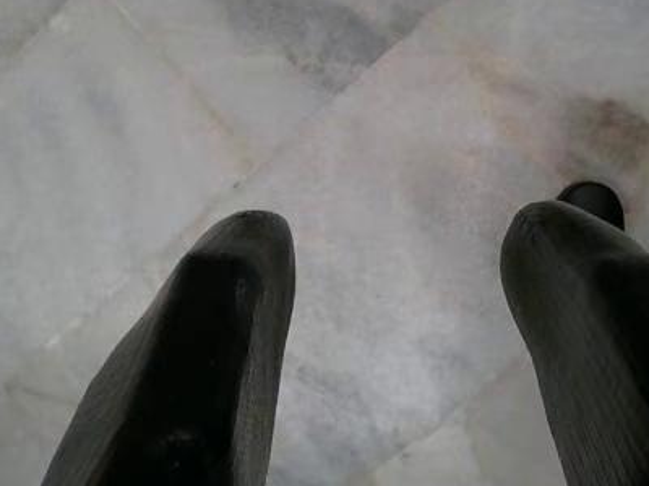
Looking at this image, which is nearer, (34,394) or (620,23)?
(620,23)

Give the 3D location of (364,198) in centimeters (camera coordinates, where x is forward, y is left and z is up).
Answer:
(68.4, -4.2, 4.7)

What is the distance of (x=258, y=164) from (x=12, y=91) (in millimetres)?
298

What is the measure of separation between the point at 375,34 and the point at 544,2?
17.2 cm

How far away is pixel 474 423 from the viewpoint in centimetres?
68.7

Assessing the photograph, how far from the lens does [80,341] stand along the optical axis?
0.76 metres

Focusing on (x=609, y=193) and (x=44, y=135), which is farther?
(x=44, y=135)

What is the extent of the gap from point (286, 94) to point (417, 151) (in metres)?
0.15

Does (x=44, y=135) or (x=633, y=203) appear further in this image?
(x=44, y=135)

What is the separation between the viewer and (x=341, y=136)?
2.234ft

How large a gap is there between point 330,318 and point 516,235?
602mm

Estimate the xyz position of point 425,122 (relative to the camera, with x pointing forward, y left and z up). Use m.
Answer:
(0.663, -0.104, 0.124)

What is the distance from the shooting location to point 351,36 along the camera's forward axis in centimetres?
66.7

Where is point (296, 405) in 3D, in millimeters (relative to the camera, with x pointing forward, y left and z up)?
(718, 29, -171)

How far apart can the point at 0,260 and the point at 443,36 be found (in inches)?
21.69

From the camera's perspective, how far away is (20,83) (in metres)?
0.74

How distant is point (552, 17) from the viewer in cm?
63.0

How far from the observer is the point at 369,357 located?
0.70 m

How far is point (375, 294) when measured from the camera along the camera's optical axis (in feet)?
2.27

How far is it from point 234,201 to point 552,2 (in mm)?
386

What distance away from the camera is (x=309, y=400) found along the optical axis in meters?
0.71
